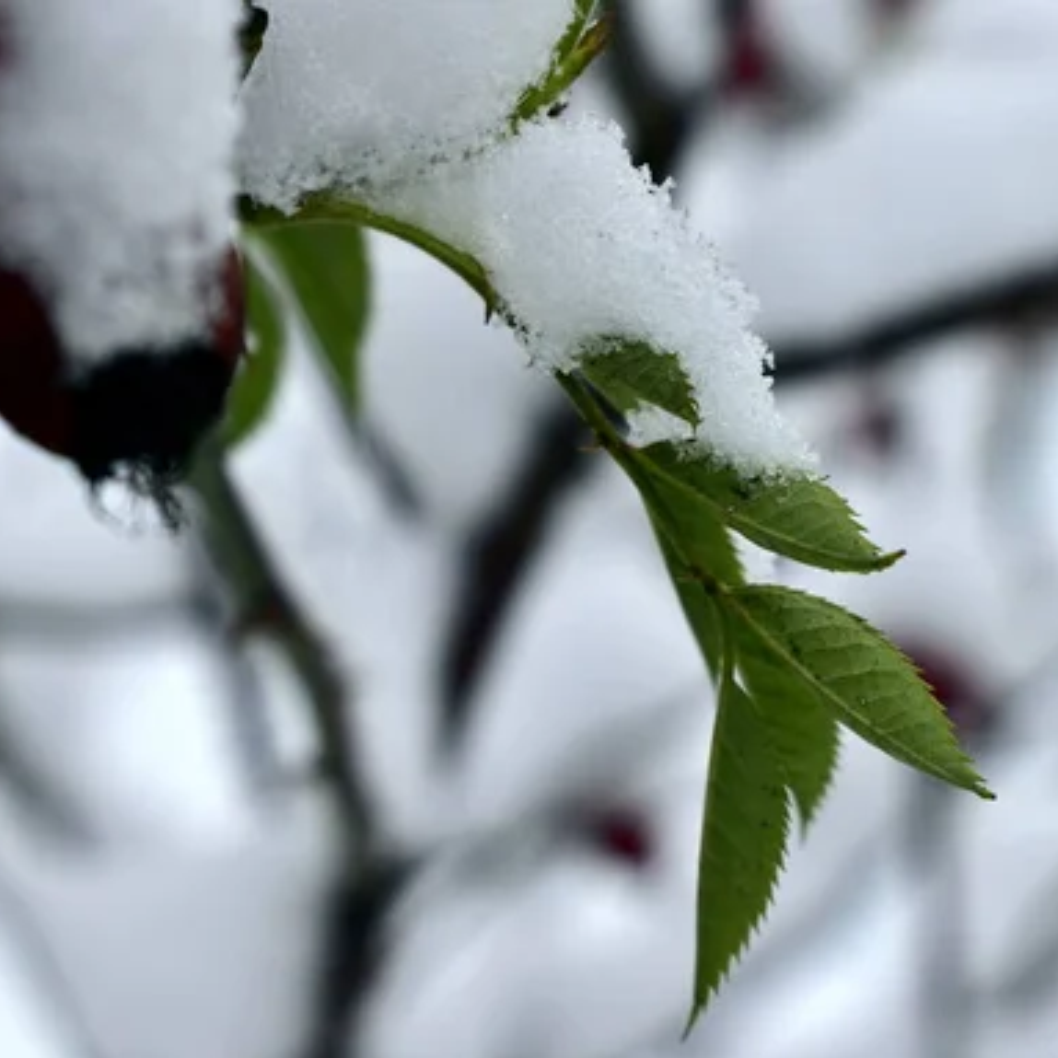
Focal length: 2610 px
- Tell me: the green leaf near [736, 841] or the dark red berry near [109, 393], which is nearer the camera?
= dark red berry
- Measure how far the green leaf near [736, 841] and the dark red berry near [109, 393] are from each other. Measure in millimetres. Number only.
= 52
